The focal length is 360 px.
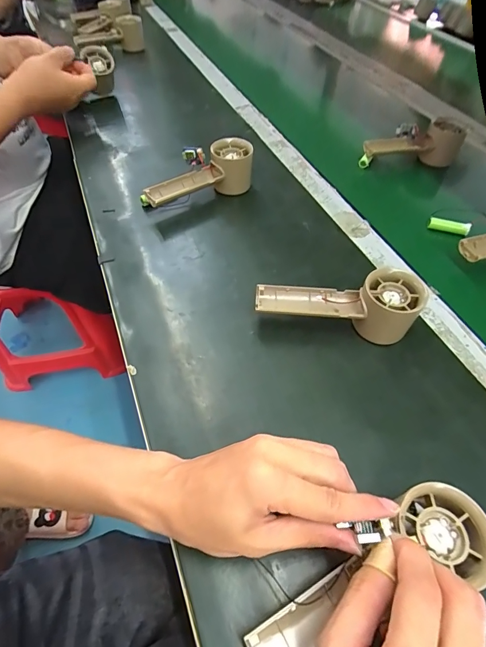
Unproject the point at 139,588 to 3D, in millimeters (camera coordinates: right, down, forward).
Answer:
(-112, 288, 386)

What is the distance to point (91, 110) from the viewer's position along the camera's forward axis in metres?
0.691

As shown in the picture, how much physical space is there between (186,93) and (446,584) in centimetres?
89.5

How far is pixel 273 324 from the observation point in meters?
0.382

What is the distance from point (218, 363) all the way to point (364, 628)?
217mm

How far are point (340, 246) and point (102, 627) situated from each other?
19.14 inches

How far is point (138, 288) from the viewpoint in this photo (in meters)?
0.408

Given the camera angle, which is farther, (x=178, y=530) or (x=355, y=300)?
(x=355, y=300)

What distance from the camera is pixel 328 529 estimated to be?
0.206 meters

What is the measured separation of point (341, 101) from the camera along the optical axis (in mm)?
1453

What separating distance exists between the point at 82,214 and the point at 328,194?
0.494 metres

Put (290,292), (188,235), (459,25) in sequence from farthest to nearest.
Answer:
1. (459,25)
2. (188,235)
3. (290,292)

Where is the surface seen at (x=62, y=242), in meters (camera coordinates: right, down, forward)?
(-0.365, -0.164, 0.721)

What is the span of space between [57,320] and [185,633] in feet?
3.904

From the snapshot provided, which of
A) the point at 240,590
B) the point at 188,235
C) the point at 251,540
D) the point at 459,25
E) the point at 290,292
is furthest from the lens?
the point at 459,25

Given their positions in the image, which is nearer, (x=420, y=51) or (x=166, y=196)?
(x=166, y=196)

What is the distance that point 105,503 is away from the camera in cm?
23.7

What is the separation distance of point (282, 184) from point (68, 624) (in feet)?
1.910

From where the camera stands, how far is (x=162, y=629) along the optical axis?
374 millimetres

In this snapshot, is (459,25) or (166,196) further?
(459,25)

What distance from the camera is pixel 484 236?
1.433 ft

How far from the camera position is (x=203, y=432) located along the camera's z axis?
12.03 inches

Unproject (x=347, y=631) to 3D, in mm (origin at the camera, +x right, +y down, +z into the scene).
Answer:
(51, 152, 175)
